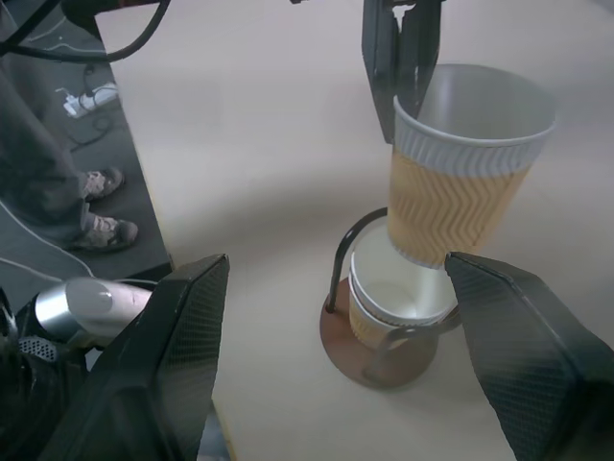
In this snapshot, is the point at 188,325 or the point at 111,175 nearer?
the point at 188,325

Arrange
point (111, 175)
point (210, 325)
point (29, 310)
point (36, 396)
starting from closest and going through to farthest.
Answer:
point (210, 325)
point (36, 396)
point (29, 310)
point (111, 175)

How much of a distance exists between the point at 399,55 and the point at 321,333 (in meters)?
0.240

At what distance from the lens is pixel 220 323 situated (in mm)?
95

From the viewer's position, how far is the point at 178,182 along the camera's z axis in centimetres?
43.0

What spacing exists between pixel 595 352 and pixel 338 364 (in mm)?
278

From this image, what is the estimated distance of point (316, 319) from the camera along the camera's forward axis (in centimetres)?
34.5

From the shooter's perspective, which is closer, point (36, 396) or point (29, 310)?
point (36, 396)

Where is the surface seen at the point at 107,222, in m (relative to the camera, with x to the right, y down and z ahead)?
(-0.637, -0.029, 1.237)

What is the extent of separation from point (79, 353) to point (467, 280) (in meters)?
0.478

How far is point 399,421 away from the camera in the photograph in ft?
0.984

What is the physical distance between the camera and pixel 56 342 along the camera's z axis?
0.418 metres

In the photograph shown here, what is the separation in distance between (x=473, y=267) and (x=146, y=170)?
0.422 metres

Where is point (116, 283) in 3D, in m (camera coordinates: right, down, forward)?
(-0.257, 0.073, 0.522)

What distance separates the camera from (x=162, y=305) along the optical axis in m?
0.070

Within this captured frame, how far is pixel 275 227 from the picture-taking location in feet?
1.311

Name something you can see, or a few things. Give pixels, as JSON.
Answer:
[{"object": "wire holder", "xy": [366, 350]}]

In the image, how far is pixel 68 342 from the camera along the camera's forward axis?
0.449m
